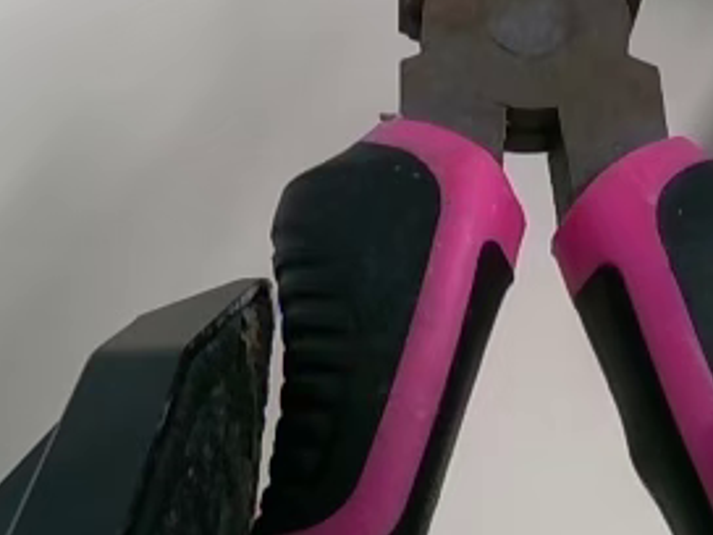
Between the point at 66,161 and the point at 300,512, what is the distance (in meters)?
0.159

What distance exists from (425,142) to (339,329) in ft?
0.070

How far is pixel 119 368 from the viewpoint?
75mm

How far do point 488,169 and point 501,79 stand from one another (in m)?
0.014

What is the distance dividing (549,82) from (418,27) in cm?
1.8

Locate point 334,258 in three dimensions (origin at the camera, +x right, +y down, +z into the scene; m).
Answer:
(-0.002, -0.001, 0.091)

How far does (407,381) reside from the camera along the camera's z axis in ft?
0.279

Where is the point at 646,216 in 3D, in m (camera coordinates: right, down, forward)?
(0.026, -0.005, 0.091)

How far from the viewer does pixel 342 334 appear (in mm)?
87

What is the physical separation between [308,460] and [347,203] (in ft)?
0.079

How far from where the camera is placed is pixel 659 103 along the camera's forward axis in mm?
103

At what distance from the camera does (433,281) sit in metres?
0.089

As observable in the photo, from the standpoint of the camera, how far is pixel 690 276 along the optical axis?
8.7cm

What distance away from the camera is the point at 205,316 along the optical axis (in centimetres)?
8.5

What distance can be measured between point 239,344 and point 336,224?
1.4cm

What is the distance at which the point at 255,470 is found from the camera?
3.44 inches

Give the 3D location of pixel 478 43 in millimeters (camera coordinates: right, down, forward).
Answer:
(13, -24, 107)

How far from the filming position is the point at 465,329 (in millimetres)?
89
